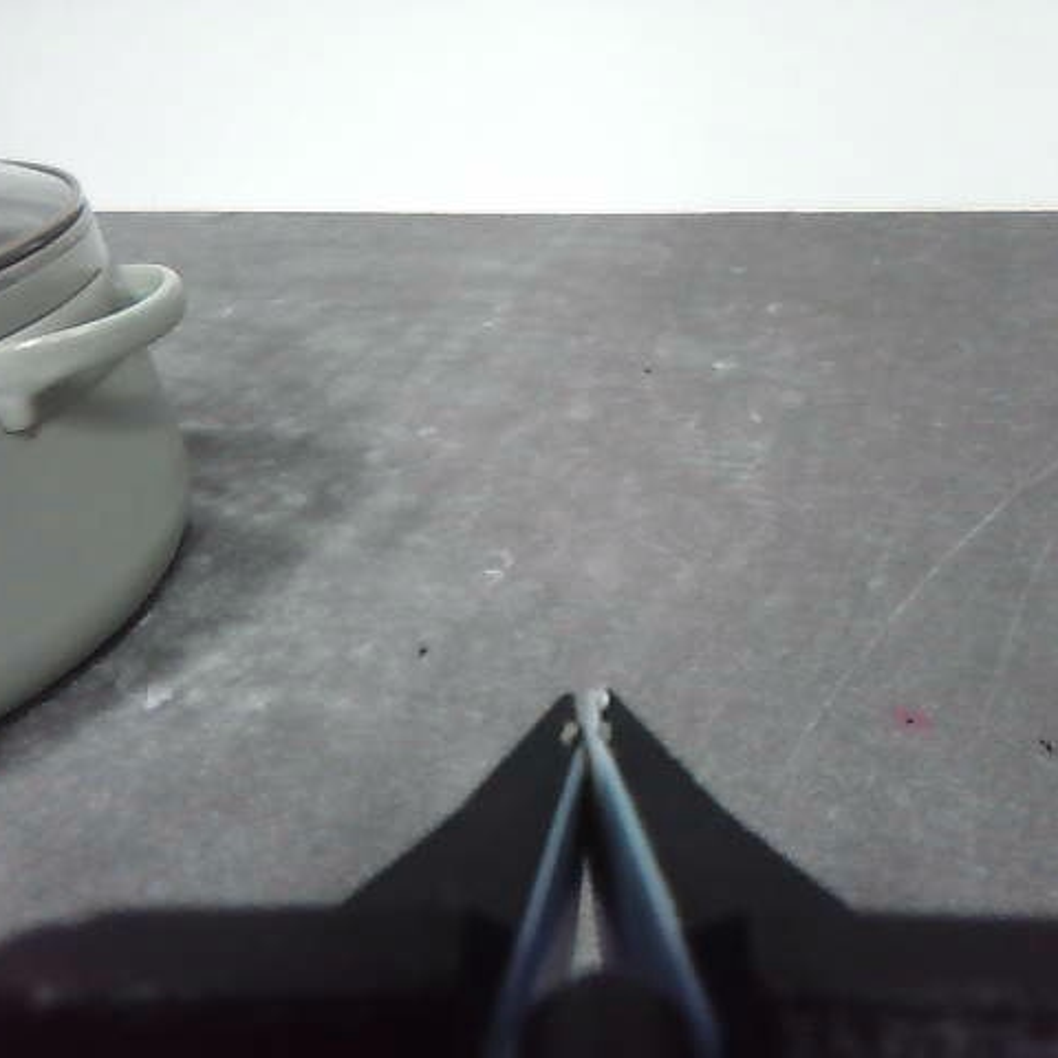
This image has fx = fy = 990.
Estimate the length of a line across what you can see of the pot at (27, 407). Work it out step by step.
Real size ≈ 19.0 cm
Opposite edges: (27, 164), (27, 702)
Size in the image = 702 - 164 = 538 px
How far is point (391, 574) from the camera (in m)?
0.378
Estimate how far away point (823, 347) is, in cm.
52.4
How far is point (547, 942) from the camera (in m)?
0.096
